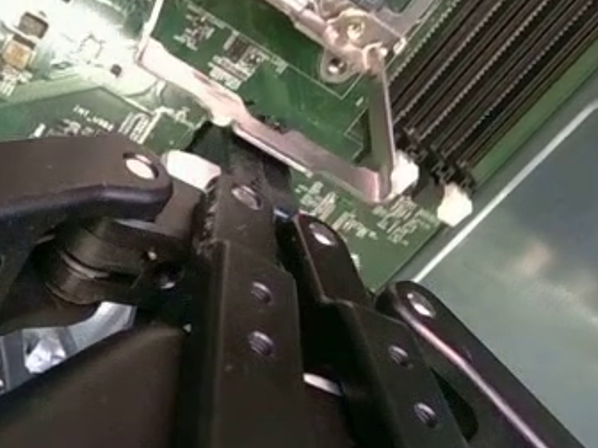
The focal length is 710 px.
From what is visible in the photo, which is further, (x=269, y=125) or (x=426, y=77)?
(x=426, y=77)

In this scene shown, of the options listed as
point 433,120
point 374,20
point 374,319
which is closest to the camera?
point 374,319

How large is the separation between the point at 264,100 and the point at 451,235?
7.5 cm

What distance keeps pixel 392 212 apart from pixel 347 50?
0.06 metres

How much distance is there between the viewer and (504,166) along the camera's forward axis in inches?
8.74

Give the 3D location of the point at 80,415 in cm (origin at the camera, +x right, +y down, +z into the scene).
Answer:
(-2.1, 1.9, 6.7)

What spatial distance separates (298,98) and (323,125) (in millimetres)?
12

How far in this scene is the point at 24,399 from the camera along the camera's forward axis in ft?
0.22

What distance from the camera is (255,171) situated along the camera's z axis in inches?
5.64

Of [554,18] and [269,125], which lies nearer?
[269,125]

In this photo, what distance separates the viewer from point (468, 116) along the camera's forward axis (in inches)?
8.28

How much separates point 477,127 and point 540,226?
3.3 cm

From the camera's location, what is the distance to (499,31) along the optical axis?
0.20 m

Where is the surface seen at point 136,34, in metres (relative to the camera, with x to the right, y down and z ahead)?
(-0.044, -0.052, 0.186)

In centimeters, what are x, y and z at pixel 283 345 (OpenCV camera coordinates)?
(-0.2, 1.5, 8.6)

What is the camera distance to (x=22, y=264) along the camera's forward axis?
9.4cm

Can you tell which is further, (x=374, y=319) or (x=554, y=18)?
(x=554, y=18)

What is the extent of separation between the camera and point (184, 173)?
0.13m

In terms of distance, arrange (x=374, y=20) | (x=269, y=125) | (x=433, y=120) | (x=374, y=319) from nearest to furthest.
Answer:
1. (x=374, y=319)
2. (x=269, y=125)
3. (x=374, y=20)
4. (x=433, y=120)

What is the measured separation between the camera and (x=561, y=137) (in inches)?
8.43

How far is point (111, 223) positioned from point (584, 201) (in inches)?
5.45

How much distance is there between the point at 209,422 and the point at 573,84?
0.18m

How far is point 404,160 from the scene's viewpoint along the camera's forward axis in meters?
0.20
